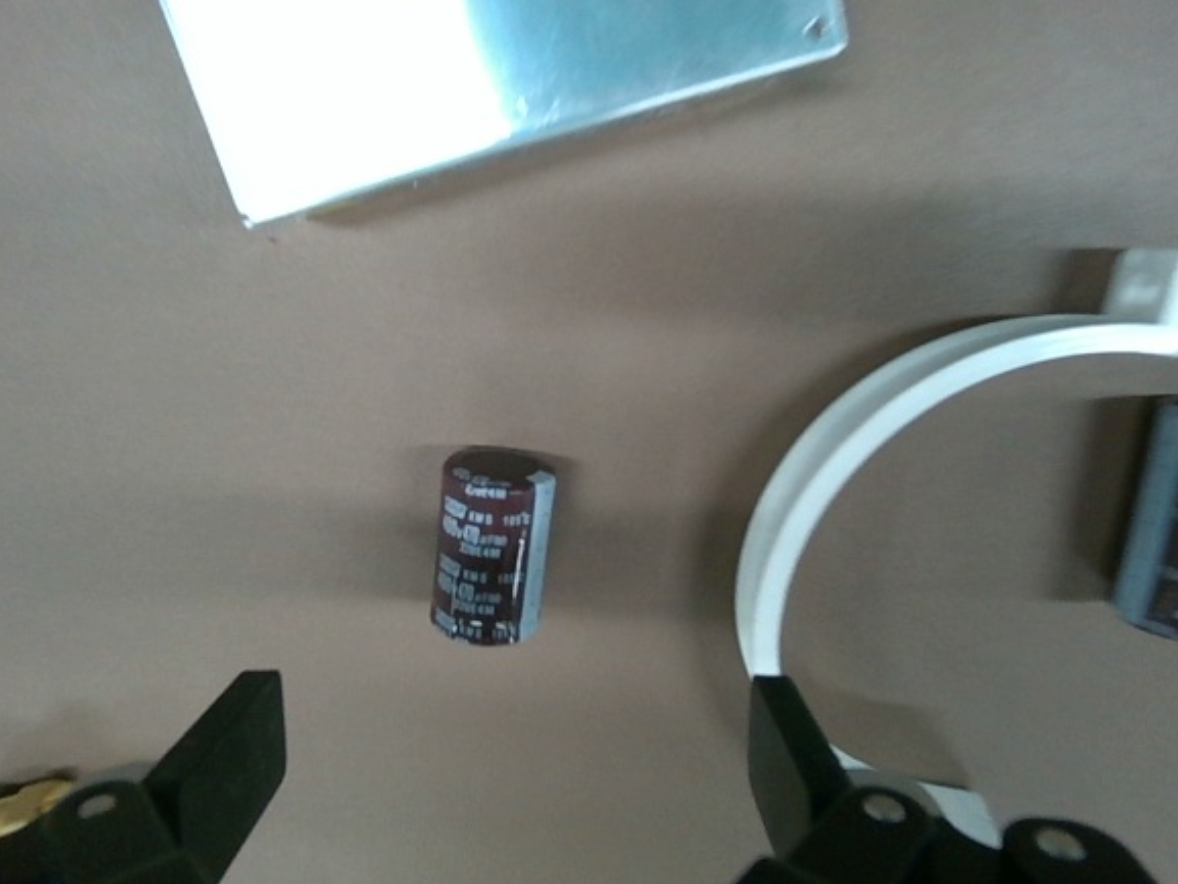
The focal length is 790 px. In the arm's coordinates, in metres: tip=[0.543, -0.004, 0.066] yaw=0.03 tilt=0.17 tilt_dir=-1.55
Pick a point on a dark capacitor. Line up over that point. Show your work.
Dark capacitor: pixel (491, 548)
Spot straight below the gripper: (526, 613)
Error right in the image ≈ -0.008 m
Error up in the image ≈ 0.020 m
Image right, in the arm's axes = (cos(yaw), sin(yaw)) = (cos(0.03), sin(0.03)) = (1.000, 0.030)
Image up, in the arm's axes = (-sin(yaw), cos(yaw)) = (-0.030, 1.000)
Move = error right × image right + error up × image up = -0.008 × (1.000, 0.030) + 0.020 × (-0.030, 1.000) = (-0.009, 0.020) m
Target = tip + move = (0.543, -0.004) + (-0.009, 0.020) = (0.534, 0.016) m
Length of the move = √((-0.009)² + 0.020²) = 0.022 m
Lined up already (within 0.02 m)? 0.022 ≥ 0.02, so no
